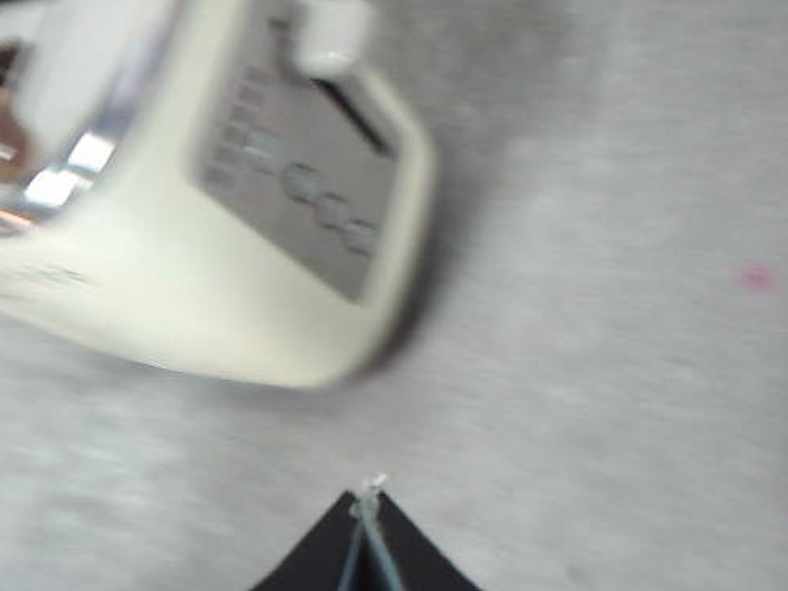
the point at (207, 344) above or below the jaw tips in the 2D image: above
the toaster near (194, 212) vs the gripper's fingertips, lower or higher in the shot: higher
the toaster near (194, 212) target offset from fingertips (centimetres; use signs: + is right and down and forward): (-5.7, -3.6, +11.9)
